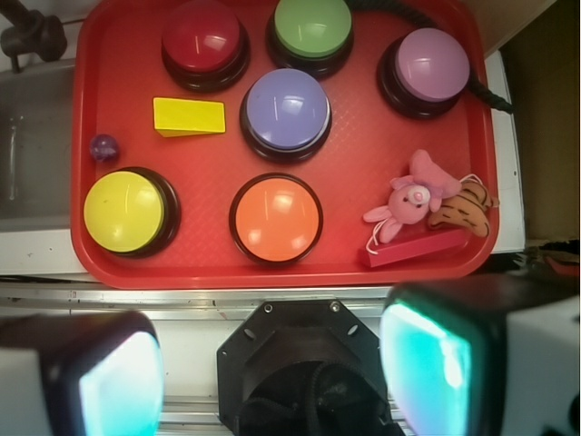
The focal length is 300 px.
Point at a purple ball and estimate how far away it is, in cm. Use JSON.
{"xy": [104, 148], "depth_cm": 27.2}
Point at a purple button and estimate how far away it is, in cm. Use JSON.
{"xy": [288, 109], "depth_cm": 25.7}
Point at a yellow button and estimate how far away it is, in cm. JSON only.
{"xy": [123, 212], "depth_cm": 24.0}
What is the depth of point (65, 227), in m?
0.286
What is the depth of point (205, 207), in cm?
28.2
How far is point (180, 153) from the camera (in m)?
0.285
